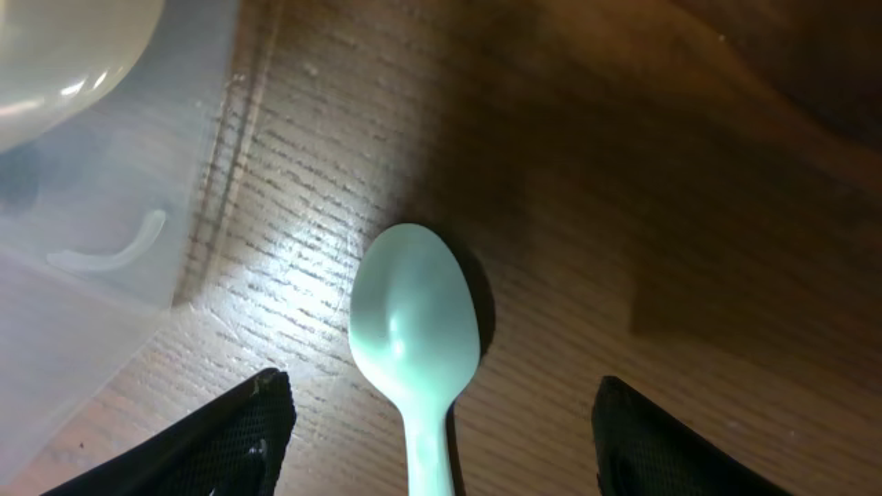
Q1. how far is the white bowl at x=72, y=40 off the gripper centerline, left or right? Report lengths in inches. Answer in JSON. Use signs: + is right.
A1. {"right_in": -3.3}

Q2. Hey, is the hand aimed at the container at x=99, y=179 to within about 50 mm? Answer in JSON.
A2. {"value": false}

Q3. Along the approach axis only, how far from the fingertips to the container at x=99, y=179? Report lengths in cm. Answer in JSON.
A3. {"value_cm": 3.9}

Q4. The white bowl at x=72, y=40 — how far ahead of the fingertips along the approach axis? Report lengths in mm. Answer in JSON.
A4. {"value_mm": 38}

